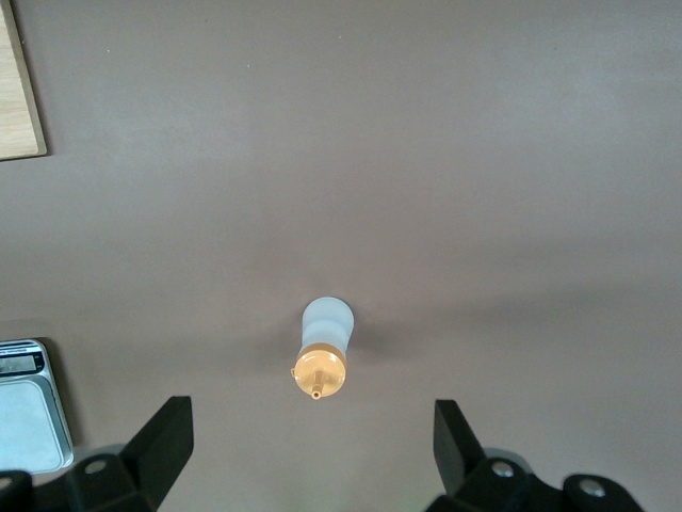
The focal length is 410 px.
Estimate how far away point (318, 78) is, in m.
0.509
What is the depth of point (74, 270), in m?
0.568
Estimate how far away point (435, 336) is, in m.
0.579
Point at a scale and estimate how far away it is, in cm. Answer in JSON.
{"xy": [36, 445], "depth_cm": 58.5}
